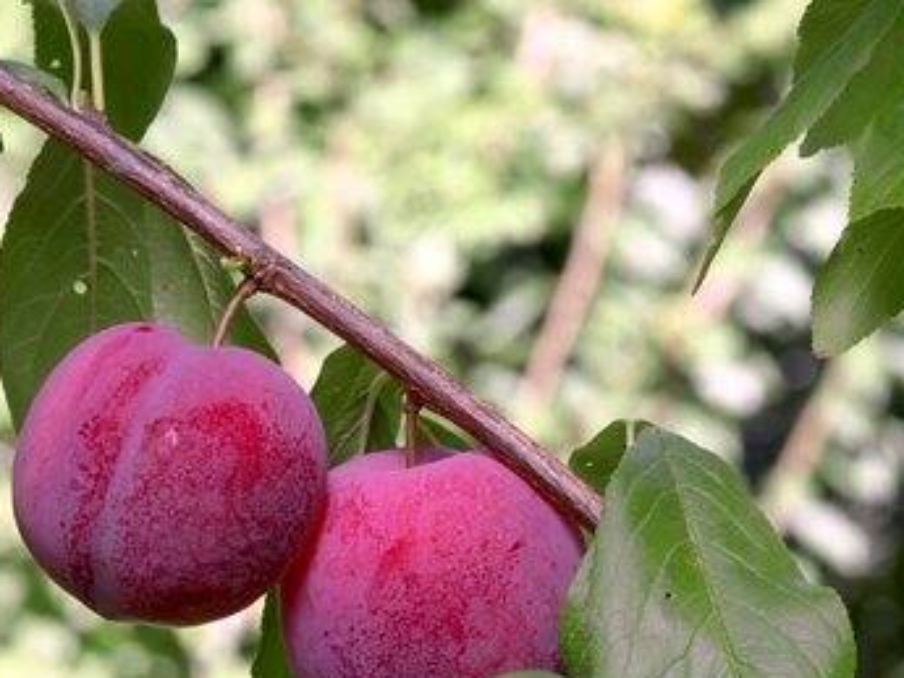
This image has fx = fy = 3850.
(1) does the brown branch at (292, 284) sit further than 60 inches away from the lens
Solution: No
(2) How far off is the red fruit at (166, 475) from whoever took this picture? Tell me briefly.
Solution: Looks like 24.6 inches.
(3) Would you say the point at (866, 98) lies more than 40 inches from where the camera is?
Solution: No
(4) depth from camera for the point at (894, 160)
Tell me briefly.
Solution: Maybe 24.1 inches.
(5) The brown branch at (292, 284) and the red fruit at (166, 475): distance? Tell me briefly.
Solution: Roughly 1.5 inches in a straight line.
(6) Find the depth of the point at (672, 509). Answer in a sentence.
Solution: The point at (672, 509) sits about 23.5 inches away.
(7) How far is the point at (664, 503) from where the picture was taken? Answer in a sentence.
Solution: The depth is 23.5 inches.
